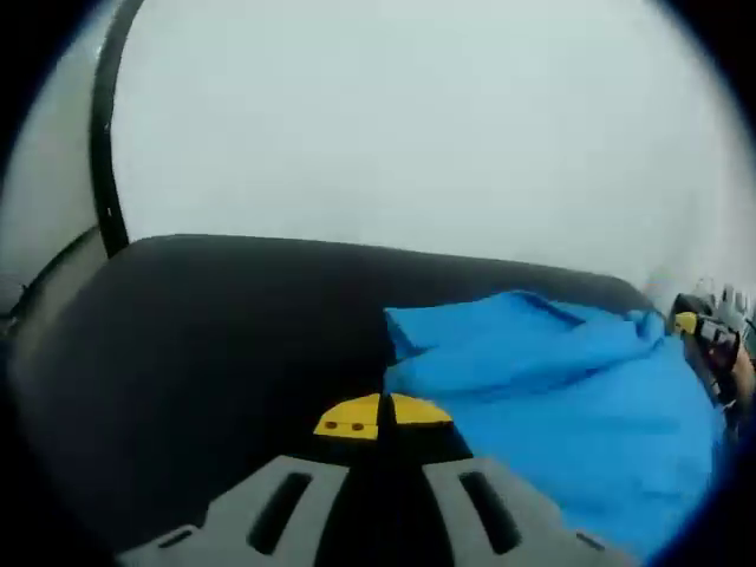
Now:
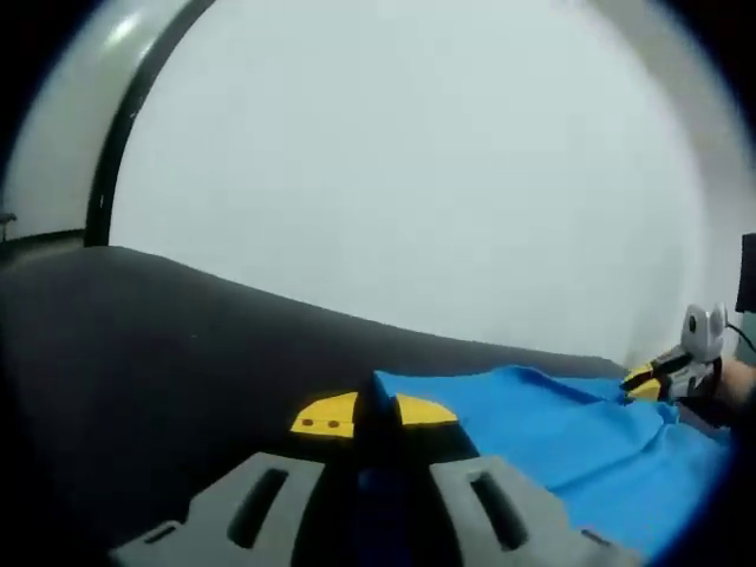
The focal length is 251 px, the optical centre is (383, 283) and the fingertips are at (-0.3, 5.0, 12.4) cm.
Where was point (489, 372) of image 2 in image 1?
[492, 297]
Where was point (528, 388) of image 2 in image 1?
[529, 313]
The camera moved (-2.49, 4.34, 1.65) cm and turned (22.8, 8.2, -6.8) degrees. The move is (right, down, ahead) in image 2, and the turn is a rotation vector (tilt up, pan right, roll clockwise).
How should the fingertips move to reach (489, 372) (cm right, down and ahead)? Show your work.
In image 1: (492, 297)
Lens distortion: too large to triangulate
Estimated depth ≈ 19.6 cm
Right of the camera ≈ 9.3 cm
Down from the camera ≈ 7.8 cm
From the fingertips = (right, down, depth) − fingertips = (9.3, 7.8, 19.6) − (-0.3, 5.0, 12.4) = (9.6, 2.8, 7.2) cm
Would closing now pinch that exact spot? no
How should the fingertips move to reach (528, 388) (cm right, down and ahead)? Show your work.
In image 1: (529, 313)
Lens distortion: too large to triangulate
Estimated depth ≈ 17.9 cm
Right of the camera ≈ 12.7 cm
Down from the camera ≈ 9.2 cm
From the fingertips = (right, down, depth) − fingertips = (12.7, 9.2, 17.9) − (-0.3, 5.0, 12.4) = (13.0, 4.2, 5.5) cm
Would closing now pinch that exact spot? no
